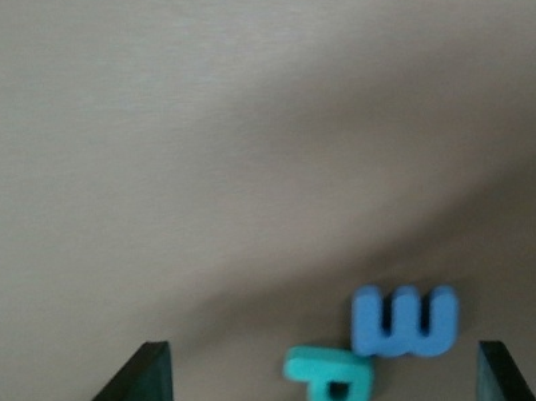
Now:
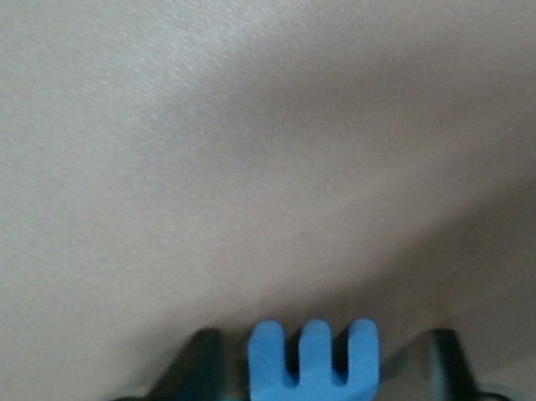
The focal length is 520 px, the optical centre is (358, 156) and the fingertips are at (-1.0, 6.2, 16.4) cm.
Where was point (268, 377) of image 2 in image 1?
[366, 329]
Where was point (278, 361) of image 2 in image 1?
[375, 317]
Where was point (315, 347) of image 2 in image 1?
[405, 307]
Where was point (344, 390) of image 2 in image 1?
[426, 342]
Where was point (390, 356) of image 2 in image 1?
[464, 312]
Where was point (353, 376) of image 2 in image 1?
[434, 330]
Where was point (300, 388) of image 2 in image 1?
[391, 339]
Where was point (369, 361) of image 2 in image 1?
[447, 319]
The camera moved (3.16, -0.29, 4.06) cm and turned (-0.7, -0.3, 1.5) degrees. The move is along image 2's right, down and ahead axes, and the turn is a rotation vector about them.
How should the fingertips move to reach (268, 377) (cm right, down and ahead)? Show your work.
Same point in image 1: (366, 329)
Lens distortion: small
Without the rotation = (366, 329) rotated by (0.7, 0.3, -1.5) degrees = (373, 322)
Parallax in x = 373 − 268 = 105 px
Pixels from centre = 373 − 358 = 15 px
Depth = (focal length × move right − pixels from centre × move ahead) / parallax = (520 × 3.16 − 15 × 4.06) / 105 = (1643.2 − 60.9) / 105 = 1582.3 / 105 = 15.1 cm
Right of the camera = (x − centre x) × depth / focal length = (268 − 358) × 15.1 / 520 = -2.6 cm
Down from the camera = (y − centre y) × depth / focal length = (377 − 156) × 15.1 / 520 = 6.4 cm
Offset = (right, down, depth) − fingertips = (-2.6, 6.4, 15.1) − (-1.0, 6.2, 16.4) = (-1.6, 0.2, -1.3) cm
Would the fingertips close on that exact spot? yes
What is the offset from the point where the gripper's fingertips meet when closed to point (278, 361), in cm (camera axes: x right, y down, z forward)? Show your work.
Same point in image 1: (375, 317)
Lens distortion: small
Without the rotation = (375, 317) rotated by (0.7, 0.3, -1.5) degrees = (382, 310)
Parallax in x = 382 − 278 = 104 px
Pixels from centre = 382 − 358 = 24 px
Depth = (focal length × move right − pixels from centre × move ahead) / parallax = (520 × 3.16 − 24 × 4.06) / 104 = (1643.2 − 97.44) / 104 = 1545.76 / 104 = 14.9 cm
Right of the camera = (x − centre x) × depth / focal length = (278 − 358) × 14.9 / 520 = -2.3 cm
Down from the camera = (y − centre y) × depth / focal length = (361 − 156) × 14.9 / 520 = 5.9 cm
Offset = (right, down, depth) − fingertips = (-2.3, 5.9, 14.9) − (-1.0, 6.2, 16.4) = (-1.3, -0.3, -1.5) cm
Would the fingertips close on that exact spot? yes
